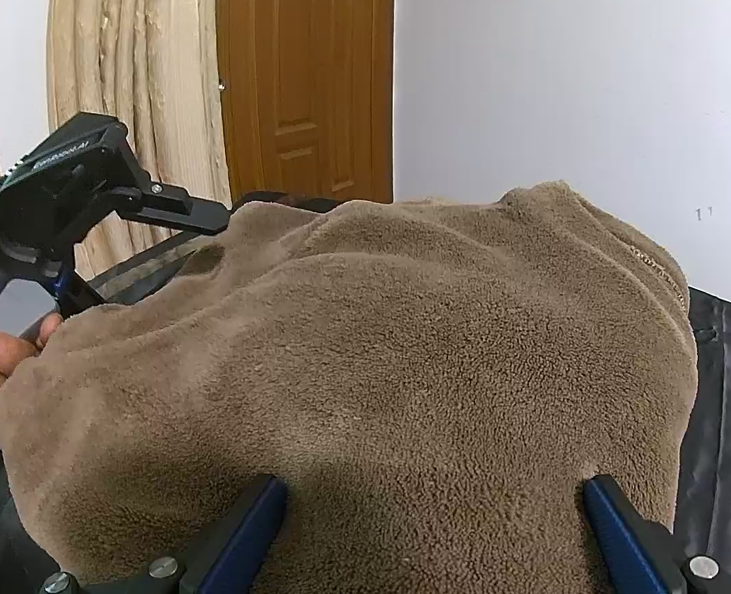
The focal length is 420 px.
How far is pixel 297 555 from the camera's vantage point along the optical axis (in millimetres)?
87

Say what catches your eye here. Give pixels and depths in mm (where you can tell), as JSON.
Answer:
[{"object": "wooden door", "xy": [303, 56], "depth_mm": 1221}, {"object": "beige curtain", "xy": [134, 56]}, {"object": "brown fleece garment", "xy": [400, 376], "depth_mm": 124}]

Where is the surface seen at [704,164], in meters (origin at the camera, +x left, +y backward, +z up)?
(-1.010, -0.956, 0.472)

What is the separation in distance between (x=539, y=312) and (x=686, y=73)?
135.7 centimetres

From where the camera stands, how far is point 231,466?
0.11 metres

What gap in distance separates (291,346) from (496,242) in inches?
4.25

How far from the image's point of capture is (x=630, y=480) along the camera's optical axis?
0.301ft

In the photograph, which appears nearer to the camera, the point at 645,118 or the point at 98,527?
the point at 98,527

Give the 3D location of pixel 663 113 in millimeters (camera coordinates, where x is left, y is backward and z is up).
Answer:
(-878, -987, 624)

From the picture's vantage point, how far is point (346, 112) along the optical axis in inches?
57.49

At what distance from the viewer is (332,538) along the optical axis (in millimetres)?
90

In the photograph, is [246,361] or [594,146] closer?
[246,361]

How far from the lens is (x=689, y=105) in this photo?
0.92 m

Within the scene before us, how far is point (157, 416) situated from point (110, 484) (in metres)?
0.03

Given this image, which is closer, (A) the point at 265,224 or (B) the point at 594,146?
(A) the point at 265,224

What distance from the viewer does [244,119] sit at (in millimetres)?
1153

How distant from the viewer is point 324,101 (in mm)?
1361

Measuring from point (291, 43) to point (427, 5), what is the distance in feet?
1.87
